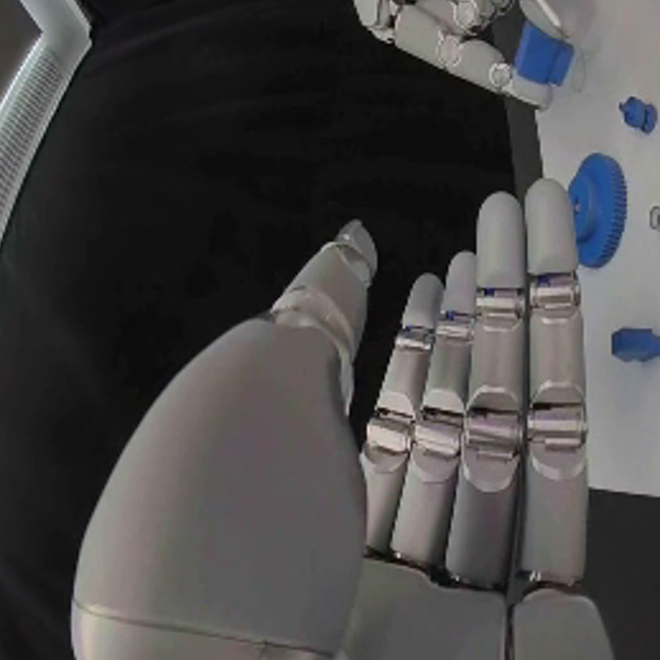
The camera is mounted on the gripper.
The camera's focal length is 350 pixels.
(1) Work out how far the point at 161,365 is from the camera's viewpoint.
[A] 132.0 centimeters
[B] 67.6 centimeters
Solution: [B] 67.6 centimeters
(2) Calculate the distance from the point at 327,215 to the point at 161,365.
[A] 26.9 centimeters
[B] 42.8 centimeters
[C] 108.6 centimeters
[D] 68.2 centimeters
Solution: [B] 42.8 centimeters
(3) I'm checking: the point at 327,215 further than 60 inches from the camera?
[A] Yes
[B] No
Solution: [B] No
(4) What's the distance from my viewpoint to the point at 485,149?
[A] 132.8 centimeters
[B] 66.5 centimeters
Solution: [B] 66.5 centimeters
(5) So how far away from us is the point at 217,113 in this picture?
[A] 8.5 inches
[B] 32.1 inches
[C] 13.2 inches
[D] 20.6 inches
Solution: [B] 32.1 inches
